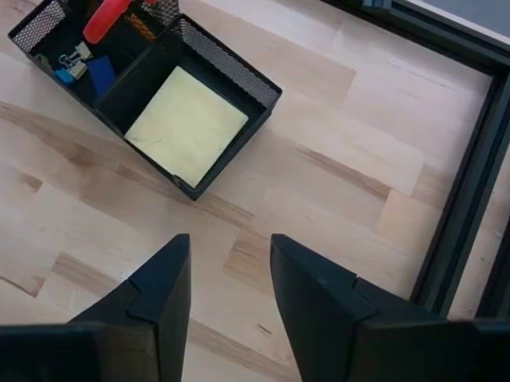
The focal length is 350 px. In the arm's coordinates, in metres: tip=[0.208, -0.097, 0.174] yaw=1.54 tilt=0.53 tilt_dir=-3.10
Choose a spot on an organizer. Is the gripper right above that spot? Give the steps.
Organizer: pixel (156, 41)
Where the gripper would land: (226, 248)
Gap right in the image: about -0.057 m
Gap up in the image: about 0.162 m
Image right, in the arm's axes = (cos(yaw), sin(yaw)) = (cos(1.54), sin(1.54)) = (0.031, 1.000)
Image up, in the arm's axes = (-sin(yaw), cos(yaw)) = (-1.000, 0.031)
Move = gap right * image right + gap up * image up = -0.057 * (0.031, 1.000) + 0.162 * (-1.000, 0.031) = (-0.164, -0.052) m
Goal = tip + move = (0.208, -0.097) + (-0.164, -0.052) = (0.044, -0.149) m
Distance to move = sqrt((-0.164)^2 + (-0.052)^2) = 0.172 m
Lined up (within 0.02 m)? 0.172 >= 0.02, so no
